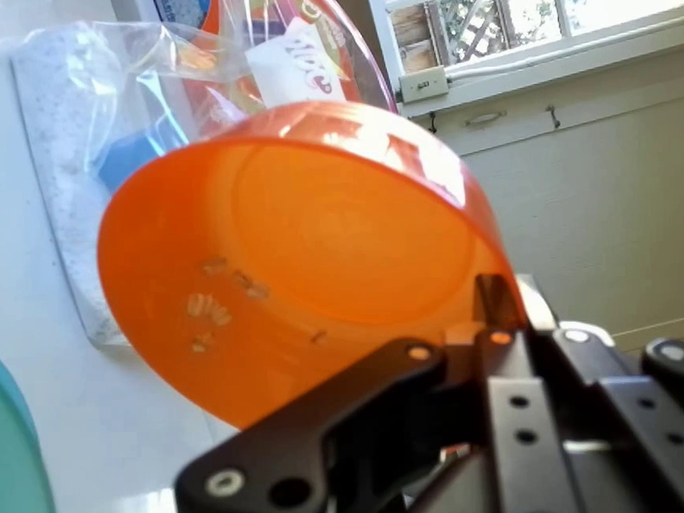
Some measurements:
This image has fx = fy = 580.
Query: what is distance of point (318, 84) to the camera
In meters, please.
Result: Maybe 0.342 m.
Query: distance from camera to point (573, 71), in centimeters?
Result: Depth: 137.3 cm.
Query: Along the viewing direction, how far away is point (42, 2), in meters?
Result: The depth is 0.420 m.
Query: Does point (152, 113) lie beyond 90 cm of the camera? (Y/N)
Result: N
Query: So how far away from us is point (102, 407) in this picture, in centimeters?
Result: 36.1 cm from the camera.
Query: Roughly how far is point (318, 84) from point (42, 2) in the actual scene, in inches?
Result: Roughly 8.6 in.
